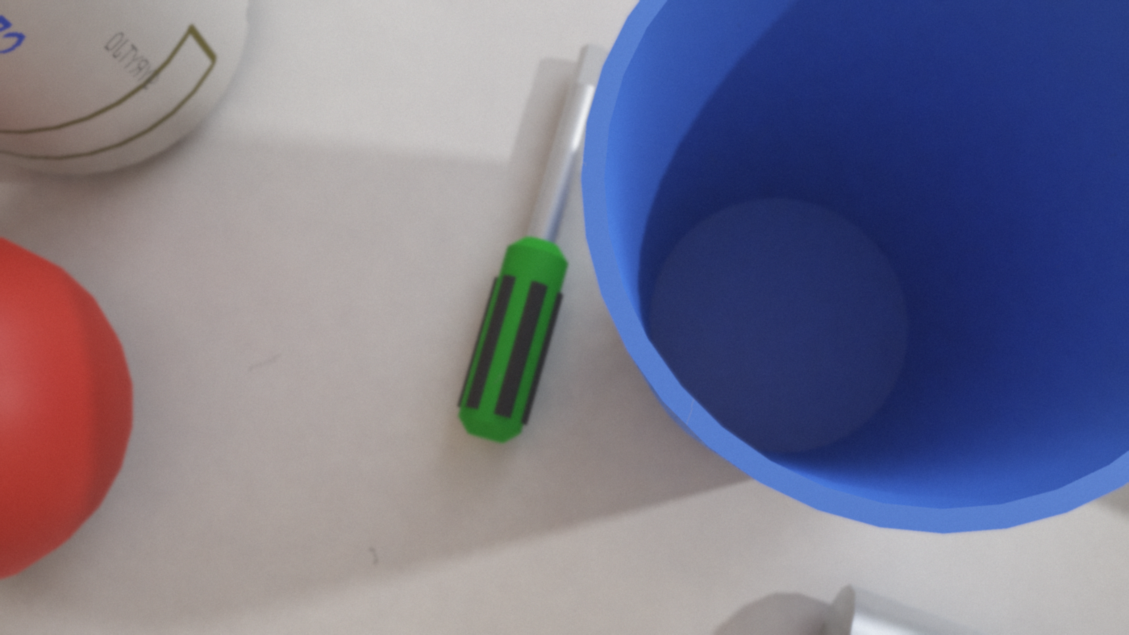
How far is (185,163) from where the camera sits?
267mm

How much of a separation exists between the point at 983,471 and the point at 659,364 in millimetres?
56

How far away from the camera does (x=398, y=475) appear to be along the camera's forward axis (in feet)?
0.836

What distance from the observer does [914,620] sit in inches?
9.02

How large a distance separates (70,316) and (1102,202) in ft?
0.590

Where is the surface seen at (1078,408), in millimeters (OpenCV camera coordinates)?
(74, 13, 170)

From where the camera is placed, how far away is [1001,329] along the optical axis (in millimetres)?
213

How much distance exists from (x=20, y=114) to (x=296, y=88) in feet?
0.211

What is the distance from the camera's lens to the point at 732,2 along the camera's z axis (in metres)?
0.174

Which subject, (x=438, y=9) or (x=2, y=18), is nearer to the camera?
(x=2, y=18)

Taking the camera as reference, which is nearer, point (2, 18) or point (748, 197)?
point (2, 18)

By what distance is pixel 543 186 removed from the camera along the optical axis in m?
0.256

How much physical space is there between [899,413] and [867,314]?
0.091 ft

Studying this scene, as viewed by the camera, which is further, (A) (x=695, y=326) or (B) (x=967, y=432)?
(A) (x=695, y=326)

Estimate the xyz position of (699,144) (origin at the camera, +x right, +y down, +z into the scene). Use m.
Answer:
(0.025, -0.032, 0.217)

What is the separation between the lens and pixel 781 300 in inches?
10.14

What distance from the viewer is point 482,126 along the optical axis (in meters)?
0.269

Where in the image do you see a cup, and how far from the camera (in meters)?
[876, 246], 0.260 meters
